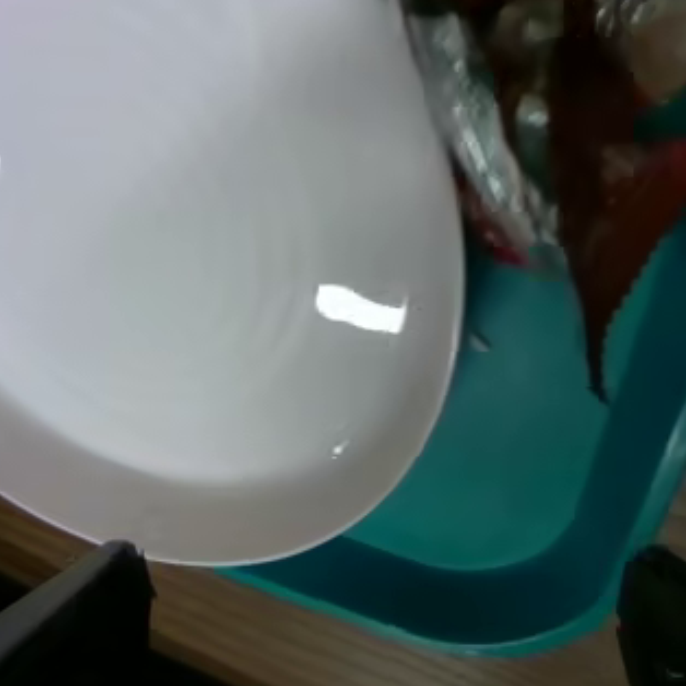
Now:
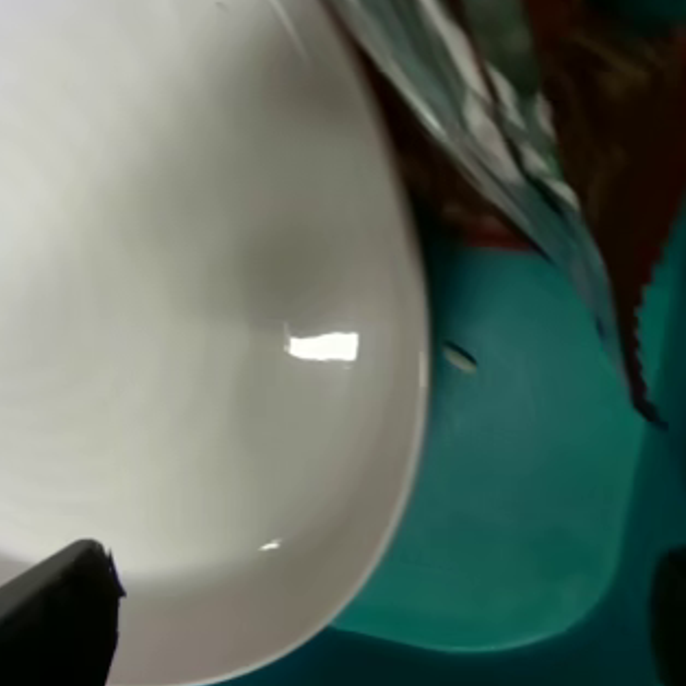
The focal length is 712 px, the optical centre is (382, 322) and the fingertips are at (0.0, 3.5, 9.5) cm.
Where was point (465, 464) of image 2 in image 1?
[473, 422]
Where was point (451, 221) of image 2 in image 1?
[488, 243]
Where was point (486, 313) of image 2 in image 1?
[504, 313]
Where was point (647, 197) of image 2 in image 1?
[624, 252]
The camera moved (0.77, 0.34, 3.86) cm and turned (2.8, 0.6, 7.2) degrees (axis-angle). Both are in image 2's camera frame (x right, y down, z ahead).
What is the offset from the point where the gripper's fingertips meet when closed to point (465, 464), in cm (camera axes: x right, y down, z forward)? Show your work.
Match in image 1: (473, 422)
Lens distortion: small
Corrected for the turn = (473, 422) rotated by (-2.8, -0.6, -7.2) degrees = (480, 446)
Shift in y = 446 − 464 = -18 px
Pixels from centre = 446 − 322 = 124 px
Depth = (focal length × move down − pixels from centre × move ahead) / shift = (712 × 0.34 − 124 × 3.86) / (-18) = (242.08 − 478.64) / (-18) = -236.56 / (-18) = 13.1 cm
Right of the camera = (x − centre x) × depth / focal length = (465 − 382) × 13.1 / 712 = 1.5 cm
Down from the camera = (y − centre y) × depth / focal length = (464 − 322) × 13.1 / 712 = 2.6 cm
From the fingertips = (right, down, depth) − fingertips = (1.5, 2.6, 13.1) − (0.0, 3.5, 9.5) = (1.5, -0.9, 3.6) cm
Between the fingers? no
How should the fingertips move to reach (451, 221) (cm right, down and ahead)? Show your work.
Match in image 1: (488, 243)
Lens distortion: small
Corrected for the turn = (488, 243) rotated by (-2.8, -0.6, -7.2) degrees = (471, 266)
Shift in y = 266 − 221 = 45 px
Pixels from centre = 266 − 322 = -56 px
Depth = (focal length × move down − pixels from centre × move ahead) / shift = (712 × 0.34 − (-56) × 3.86) / 45 = (242.08 − (-216.16)) / 45 = 458.24 / 45 = 10.2 cm
Right of the camera = (x − centre x) × depth / focal length = (451 − 382) × 10.2 / 712 = 1.0 cm
Down from the camera = (y − centre y) × depth / focal length = (221 − 322) × 10.2 / 712 = -1.4 cm
From the fingertips = (right, down, depth) − fingertips = (1.0, -1.4, 10.2) − (0.0, 3.5, 9.5) = (1.0, -4.9, 0.7) cm
Between the fingers? no
